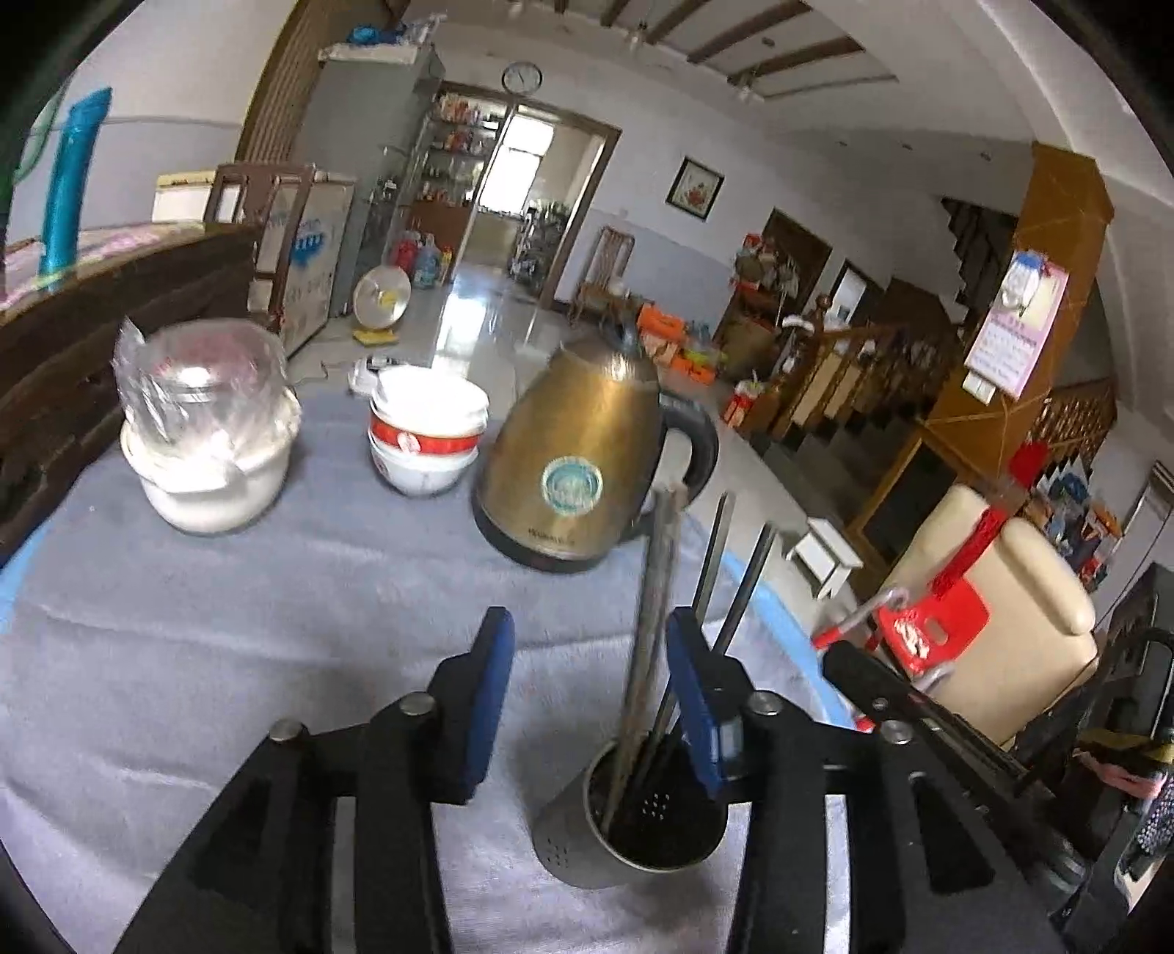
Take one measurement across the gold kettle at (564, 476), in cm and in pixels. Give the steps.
True size ~ 22.0 cm
Edge pixels: (488, 541), (664, 391)
Apparent size = sqrt((664 - 488)**2 + (541 - 391)**2) = 231 px
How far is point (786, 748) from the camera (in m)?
0.066
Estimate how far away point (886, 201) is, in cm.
334.4
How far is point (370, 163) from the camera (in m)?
1.756
